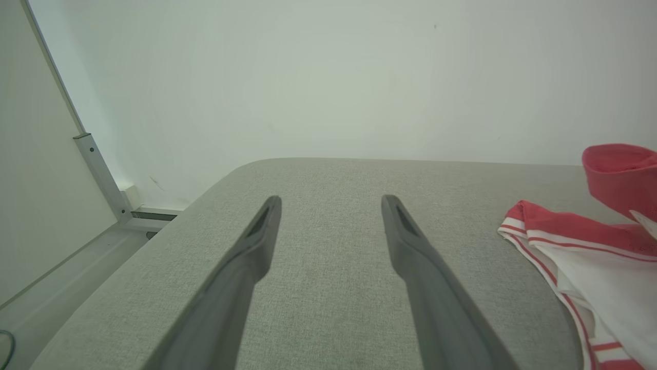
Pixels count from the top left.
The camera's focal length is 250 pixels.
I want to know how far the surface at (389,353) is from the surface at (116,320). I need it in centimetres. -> 26.0 cm.
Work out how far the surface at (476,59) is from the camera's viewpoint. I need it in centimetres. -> 54.6 cm.
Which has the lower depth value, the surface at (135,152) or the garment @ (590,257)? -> The garment @ (590,257).
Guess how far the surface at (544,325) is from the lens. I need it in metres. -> 0.199 m.
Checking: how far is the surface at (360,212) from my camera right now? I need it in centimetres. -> 33.5 cm.
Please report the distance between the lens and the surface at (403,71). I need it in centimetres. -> 58.5 cm.
